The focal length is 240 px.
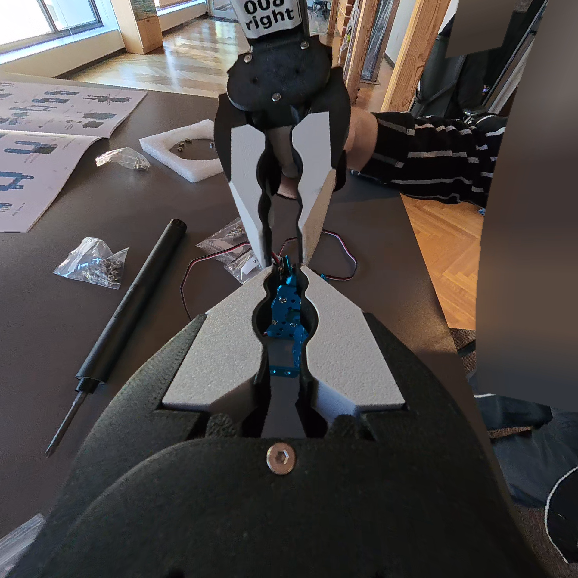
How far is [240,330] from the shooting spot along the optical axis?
0.287 feet

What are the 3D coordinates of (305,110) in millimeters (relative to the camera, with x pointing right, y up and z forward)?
(11, 123, 167)

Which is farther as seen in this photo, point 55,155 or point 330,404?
point 55,155

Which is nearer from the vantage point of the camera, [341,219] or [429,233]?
[341,219]

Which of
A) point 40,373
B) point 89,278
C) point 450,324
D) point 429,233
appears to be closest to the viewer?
point 40,373

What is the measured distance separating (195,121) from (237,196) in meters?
0.363

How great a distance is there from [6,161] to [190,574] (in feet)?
1.462

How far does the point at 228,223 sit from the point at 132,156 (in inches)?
6.36

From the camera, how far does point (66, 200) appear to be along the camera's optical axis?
26.5 centimetres

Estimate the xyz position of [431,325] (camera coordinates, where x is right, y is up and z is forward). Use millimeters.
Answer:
(121, -31, 206)

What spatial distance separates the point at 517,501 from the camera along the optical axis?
1.989 ft

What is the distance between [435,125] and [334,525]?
0.389 metres

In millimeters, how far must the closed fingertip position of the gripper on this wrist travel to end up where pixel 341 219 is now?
159

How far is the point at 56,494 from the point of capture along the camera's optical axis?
125 millimetres

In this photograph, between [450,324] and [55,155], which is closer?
[55,155]

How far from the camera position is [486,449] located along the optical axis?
0.153 m

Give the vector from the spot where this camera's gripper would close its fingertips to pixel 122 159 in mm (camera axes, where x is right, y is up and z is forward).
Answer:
(-199, 141, 138)

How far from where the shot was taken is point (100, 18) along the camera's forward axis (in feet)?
13.734

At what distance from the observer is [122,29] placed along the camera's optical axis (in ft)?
13.955

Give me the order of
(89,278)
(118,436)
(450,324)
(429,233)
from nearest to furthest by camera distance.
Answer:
(118,436) → (89,278) → (450,324) → (429,233)

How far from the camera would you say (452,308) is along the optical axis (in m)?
1.535

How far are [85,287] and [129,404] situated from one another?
0.188 metres

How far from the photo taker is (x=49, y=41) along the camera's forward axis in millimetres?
3390

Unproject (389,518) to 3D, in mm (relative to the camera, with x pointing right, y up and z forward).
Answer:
(18, -40, 42)

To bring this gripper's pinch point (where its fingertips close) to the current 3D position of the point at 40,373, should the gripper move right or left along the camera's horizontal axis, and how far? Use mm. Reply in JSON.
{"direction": "left", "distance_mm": 162}

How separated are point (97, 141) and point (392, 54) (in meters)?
6.445

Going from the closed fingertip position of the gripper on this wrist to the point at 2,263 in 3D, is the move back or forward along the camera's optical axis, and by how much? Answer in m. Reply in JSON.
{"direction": "forward", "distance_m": 0.055}
